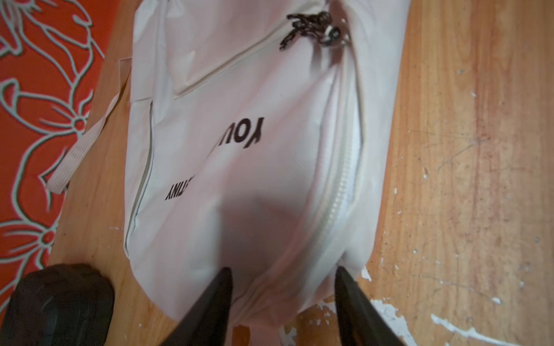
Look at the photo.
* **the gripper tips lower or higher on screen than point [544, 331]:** higher
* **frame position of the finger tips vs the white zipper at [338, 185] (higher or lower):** lower
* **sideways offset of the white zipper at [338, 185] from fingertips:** right 2.4 centimetres
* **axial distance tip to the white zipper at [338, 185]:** 0.7 centimetres
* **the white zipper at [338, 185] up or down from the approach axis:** up
